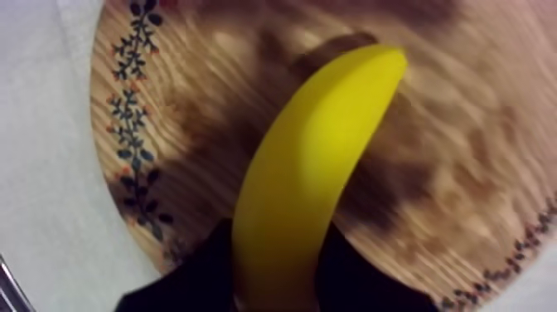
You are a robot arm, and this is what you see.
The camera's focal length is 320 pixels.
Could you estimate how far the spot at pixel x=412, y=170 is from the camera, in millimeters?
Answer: 154 mm
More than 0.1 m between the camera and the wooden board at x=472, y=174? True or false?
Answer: true
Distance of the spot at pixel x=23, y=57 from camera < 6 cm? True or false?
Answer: false
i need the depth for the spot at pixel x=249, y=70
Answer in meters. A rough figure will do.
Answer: 0.14 m
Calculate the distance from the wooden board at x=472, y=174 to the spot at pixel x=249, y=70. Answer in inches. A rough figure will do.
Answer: 5 in
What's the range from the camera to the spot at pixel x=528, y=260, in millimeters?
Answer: 167 mm
